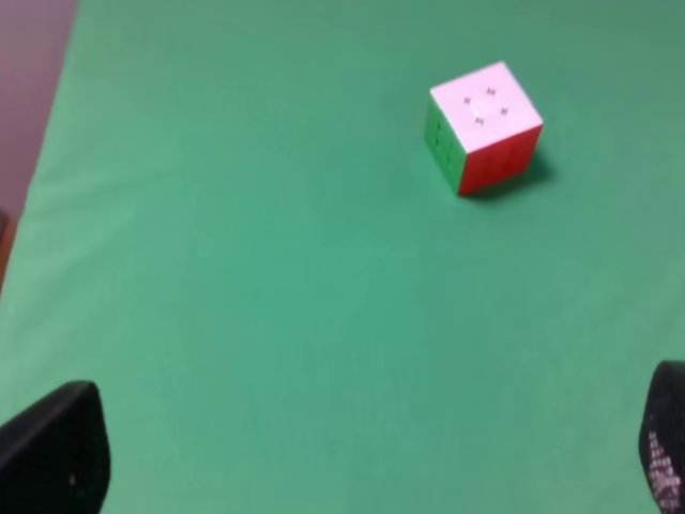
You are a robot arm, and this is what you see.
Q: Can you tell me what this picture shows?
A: A small block with white, red and green faces sits on a green surface, with dark gripper tips at the lower left and right edges.
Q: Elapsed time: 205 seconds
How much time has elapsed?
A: 205 seconds
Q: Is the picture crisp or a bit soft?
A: A bit soft
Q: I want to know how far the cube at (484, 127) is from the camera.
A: 16.2 inches
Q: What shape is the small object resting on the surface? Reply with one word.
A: Cube
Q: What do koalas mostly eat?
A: Eucalyptus leaves
